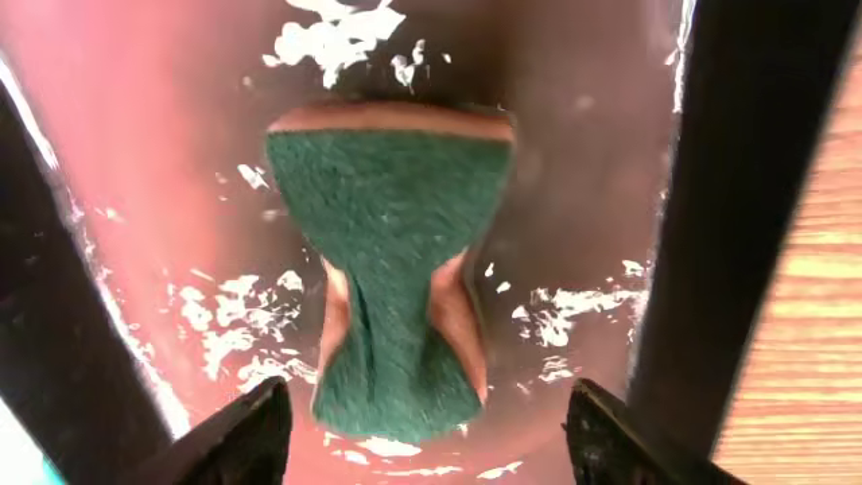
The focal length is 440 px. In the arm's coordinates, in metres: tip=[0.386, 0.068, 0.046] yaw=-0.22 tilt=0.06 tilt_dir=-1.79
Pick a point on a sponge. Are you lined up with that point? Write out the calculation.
Sponge: at (391, 255)
Where the gripper would land: (426, 344)
Gap right in the picture ≈ -0.008 m
Gap up in the picture ≈ 0.026 m
Picture right, in the arm's axes = (cos(yaw), sin(yaw)) = (cos(-0.22), sin(-0.22)) = (0.976, -0.218)
Picture up, in the arm's axes = (-sin(yaw), cos(yaw)) = (0.218, 0.976)
Move = gap right × picture right + gap up × picture up = -0.008 × (0.976, -0.218) + 0.026 × (0.218, 0.976) = (-0.002, 0.027) m
Target = tip + move = (0.386, 0.068) + (-0.002, 0.027) = (0.384, 0.095) m
Length of the move = √((-0.002)² + 0.027²) = 0.027 m
Lined up (within 0.02 m)? 0.027 ≥ 0.02, so no
